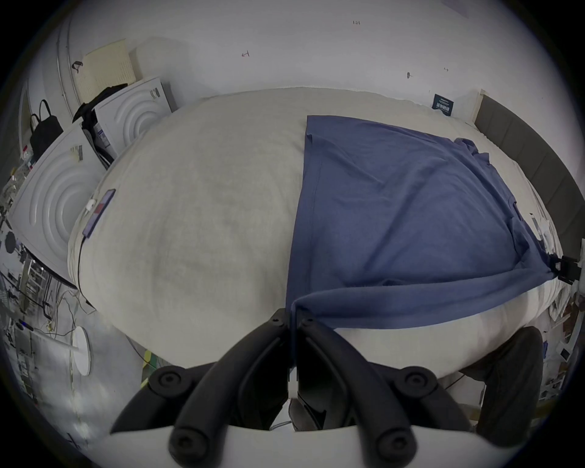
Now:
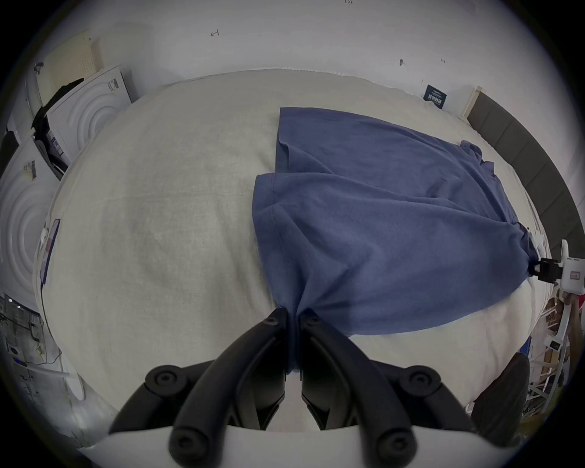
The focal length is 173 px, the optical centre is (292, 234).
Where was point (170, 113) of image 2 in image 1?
[220, 117]
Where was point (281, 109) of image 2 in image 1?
[308, 116]
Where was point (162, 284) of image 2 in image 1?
[229, 203]
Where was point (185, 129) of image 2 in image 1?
[237, 127]
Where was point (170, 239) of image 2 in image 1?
[237, 181]
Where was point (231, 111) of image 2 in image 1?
[271, 117]
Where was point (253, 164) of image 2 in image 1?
[292, 146]
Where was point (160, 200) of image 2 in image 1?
[227, 164]
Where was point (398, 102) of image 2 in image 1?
[402, 111]
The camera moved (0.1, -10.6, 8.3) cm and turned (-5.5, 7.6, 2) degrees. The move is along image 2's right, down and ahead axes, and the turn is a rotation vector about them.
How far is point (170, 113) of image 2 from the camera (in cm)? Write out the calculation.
Match in image 1: (220, 117)
Lens distortion: too large to triangulate
Depth by eye ≈ 28.9 cm
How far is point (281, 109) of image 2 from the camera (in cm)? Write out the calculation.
Match in image 1: (308, 116)
Lens distortion: too large to triangulate
Depth by eye ≈ 25.3 cm
